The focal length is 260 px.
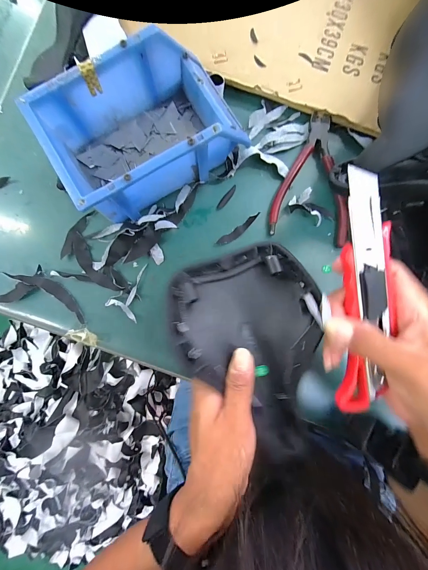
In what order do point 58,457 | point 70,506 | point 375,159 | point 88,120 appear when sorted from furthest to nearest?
point 70,506 → point 58,457 → point 88,120 → point 375,159

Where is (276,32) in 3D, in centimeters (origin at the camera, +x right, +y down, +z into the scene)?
(7.1, -28.8, 29.1)

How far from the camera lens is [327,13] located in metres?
0.29

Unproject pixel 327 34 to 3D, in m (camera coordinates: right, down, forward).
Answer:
(0.130, -0.287, 0.292)

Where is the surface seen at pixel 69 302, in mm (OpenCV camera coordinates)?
(-161, 19, 284)

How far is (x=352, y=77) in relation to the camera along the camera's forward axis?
288 millimetres

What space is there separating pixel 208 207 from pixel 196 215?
0.052ft

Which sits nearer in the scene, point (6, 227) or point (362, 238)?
point (362, 238)

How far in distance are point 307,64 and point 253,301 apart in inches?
11.06

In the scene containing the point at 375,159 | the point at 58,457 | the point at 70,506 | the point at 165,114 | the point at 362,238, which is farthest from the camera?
the point at 70,506

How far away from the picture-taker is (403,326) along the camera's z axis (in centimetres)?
17.2

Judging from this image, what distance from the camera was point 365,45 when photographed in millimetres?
290

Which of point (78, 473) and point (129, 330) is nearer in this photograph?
point (129, 330)

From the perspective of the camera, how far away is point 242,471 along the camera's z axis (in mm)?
185

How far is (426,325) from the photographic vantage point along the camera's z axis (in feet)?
0.54

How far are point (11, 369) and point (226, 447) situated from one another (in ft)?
3.55

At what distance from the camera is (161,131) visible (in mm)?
292

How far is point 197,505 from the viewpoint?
179 millimetres

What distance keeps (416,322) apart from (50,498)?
1.24m

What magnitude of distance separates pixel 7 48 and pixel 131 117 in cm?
18.8

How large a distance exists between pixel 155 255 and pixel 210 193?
3.75 inches

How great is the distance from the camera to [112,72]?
239mm

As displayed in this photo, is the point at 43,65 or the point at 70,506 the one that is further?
the point at 70,506
